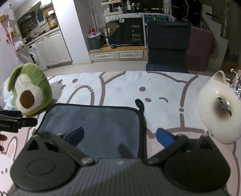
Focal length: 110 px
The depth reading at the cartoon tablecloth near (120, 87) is 0.35 m.
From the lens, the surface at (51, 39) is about 1.70 m away.
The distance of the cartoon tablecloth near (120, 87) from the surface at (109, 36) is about 1.74 m.
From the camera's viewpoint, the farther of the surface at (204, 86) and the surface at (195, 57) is the surface at (195, 57).
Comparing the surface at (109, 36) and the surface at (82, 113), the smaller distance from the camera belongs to the surface at (82, 113).
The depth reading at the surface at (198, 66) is 1.44 m.
